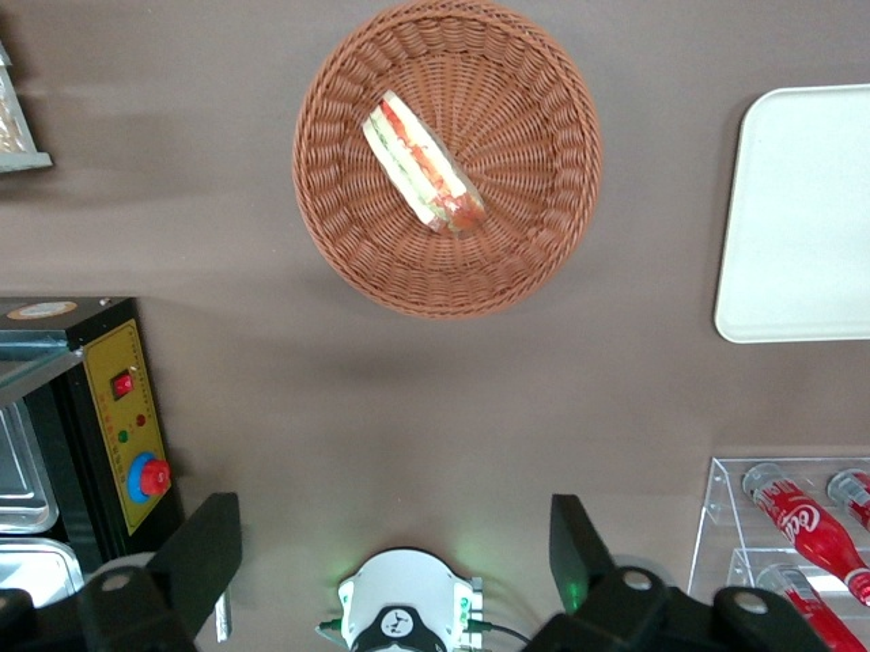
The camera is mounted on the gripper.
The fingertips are 445mm off the tabletop.
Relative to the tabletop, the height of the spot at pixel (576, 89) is 61mm.
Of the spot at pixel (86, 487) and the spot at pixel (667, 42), the spot at pixel (667, 42) is lower.
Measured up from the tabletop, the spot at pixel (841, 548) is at 150mm.
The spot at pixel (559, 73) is 60mm above the tabletop.
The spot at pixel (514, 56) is 34mm above the tabletop.
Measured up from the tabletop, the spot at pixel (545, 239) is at 37mm.
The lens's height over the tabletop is 580mm.
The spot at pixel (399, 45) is 33mm above the tabletop.
